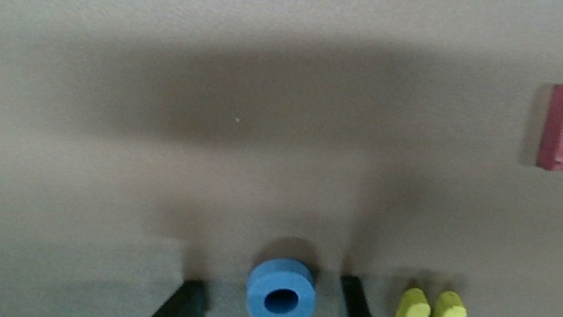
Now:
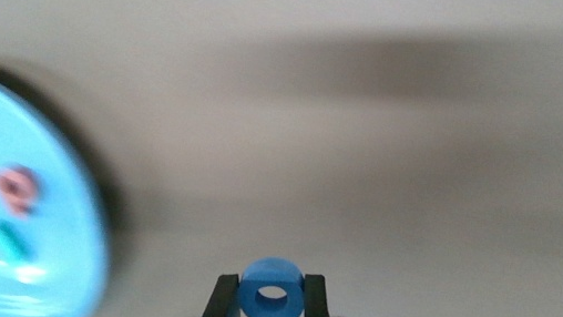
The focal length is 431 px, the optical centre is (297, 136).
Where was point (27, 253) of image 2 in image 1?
out of view
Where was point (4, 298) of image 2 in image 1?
out of view
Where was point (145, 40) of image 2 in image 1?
out of view
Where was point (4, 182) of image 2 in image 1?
out of view
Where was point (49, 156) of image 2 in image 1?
out of view
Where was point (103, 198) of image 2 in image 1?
out of view
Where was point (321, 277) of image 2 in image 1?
on the gripper
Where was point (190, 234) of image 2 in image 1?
out of view
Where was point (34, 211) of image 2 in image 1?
out of view
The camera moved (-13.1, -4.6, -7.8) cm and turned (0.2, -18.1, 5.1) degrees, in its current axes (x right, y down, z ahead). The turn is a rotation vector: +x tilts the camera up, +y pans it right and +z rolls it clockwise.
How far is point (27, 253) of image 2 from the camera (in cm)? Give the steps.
In image 1: out of view, so can't triangulate
Estimated depth ≈ 27.8 cm
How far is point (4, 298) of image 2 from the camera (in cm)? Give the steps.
In image 1: out of view, so can't triangulate
Estimated depth ≈ 28.7 cm
